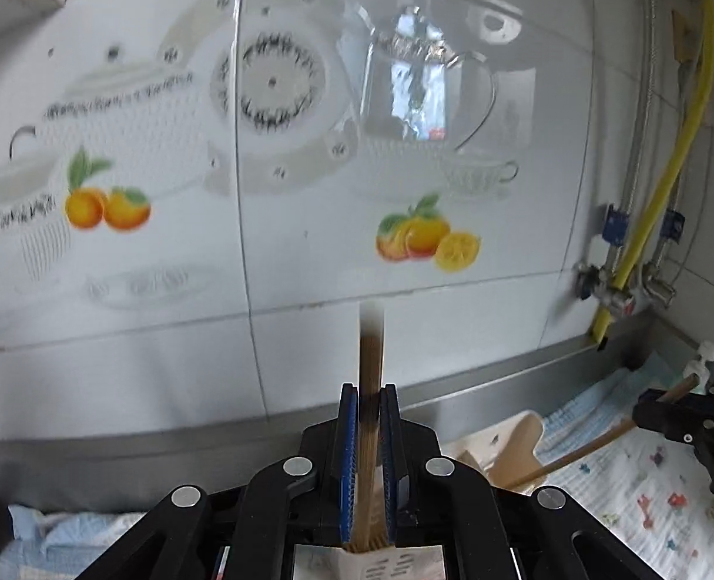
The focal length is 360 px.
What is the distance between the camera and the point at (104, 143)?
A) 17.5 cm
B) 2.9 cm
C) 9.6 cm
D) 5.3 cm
A) 17.5 cm
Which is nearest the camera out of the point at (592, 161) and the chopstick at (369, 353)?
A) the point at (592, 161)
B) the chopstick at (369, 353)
B) the chopstick at (369, 353)
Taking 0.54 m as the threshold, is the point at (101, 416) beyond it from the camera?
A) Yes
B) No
B) No
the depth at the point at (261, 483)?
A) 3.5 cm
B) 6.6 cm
B) 6.6 cm
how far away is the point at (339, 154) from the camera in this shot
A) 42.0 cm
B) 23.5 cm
B) 23.5 cm
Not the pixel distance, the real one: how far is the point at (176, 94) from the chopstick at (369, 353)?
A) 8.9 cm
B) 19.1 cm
B) 19.1 cm
